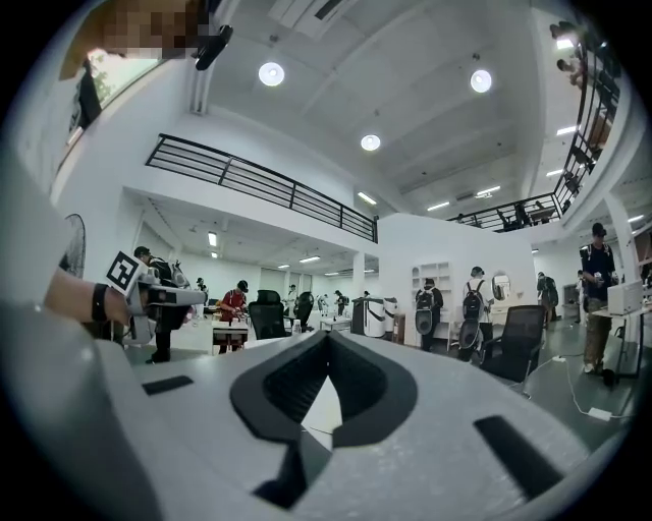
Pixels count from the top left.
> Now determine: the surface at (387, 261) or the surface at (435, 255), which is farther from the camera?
The surface at (387, 261).
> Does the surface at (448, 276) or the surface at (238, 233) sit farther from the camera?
The surface at (238, 233).
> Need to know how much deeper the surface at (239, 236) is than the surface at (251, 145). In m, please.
Roughly 0.86 m.
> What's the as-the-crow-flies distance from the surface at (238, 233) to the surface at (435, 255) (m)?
Roughly 5.01 m.
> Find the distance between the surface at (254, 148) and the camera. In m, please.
Roughly 3.03 m.
